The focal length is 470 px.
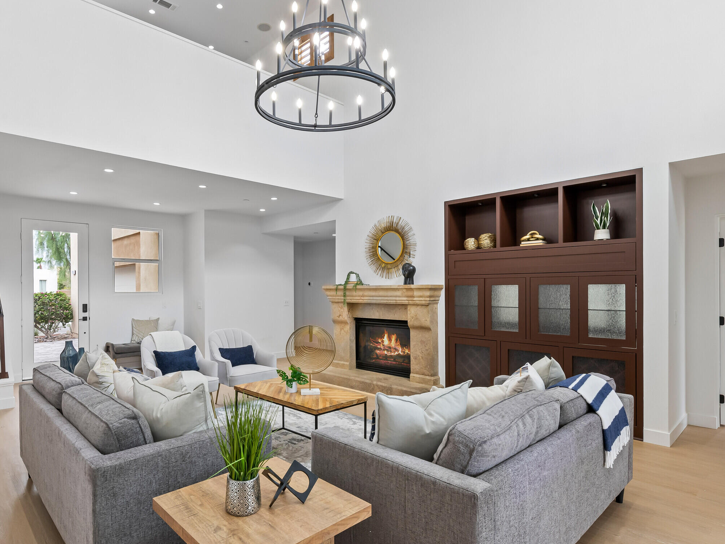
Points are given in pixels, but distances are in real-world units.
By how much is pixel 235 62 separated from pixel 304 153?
1.33 m

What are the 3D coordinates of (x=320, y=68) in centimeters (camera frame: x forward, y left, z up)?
(246, 23, 103)

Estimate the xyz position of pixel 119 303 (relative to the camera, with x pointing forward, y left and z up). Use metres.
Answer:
(6.73, 3.68, -0.48)

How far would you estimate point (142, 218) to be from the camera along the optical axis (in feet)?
23.2

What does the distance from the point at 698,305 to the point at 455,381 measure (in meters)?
2.27

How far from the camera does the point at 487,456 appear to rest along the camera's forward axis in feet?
5.51

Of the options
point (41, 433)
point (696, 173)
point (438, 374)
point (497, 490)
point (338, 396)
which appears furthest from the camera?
point (438, 374)

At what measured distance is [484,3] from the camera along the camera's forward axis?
524 cm

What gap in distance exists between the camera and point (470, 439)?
1.68 m

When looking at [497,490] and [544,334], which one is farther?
[544,334]

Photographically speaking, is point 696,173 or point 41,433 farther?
point 696,173

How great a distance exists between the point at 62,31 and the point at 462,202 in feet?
13.3

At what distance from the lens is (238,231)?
754 centimetres

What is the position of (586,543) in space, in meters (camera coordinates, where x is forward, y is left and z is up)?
(2.42, -1.10, -1.36)

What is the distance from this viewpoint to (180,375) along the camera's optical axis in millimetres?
2264

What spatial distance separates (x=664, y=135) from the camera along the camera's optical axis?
13.7 ft

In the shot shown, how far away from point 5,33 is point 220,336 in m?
3.46

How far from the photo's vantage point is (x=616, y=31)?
4416 millimetres

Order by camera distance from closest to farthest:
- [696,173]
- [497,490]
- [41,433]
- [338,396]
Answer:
[497,490] < [41,433] < [338,396] < [696,173]

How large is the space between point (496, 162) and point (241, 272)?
4.28m

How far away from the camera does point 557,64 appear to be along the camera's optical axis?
187 inches

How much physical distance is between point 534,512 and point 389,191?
15.1 feet
